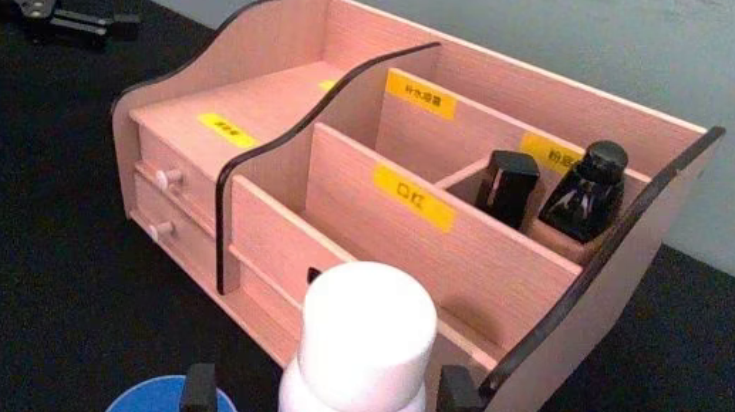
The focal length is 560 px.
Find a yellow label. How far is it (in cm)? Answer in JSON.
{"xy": [401, 189], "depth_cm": 28.0}
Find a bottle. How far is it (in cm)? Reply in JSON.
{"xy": [351, 411], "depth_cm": 15.6}
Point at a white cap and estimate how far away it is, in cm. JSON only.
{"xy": [370, 317], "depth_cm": 15.4}
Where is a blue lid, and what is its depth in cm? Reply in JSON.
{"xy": [152, 402], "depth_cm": 22.0}
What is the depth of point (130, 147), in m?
0.368
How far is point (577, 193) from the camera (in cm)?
23.8
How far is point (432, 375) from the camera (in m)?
0.225
